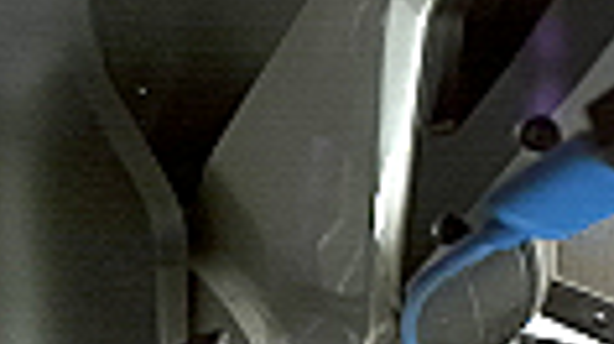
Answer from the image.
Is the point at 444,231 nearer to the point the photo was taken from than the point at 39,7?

Yes

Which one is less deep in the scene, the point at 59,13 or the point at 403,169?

The point at 403,169

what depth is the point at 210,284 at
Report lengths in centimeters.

14.5 cm

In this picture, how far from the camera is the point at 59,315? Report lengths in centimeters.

14.9 cm

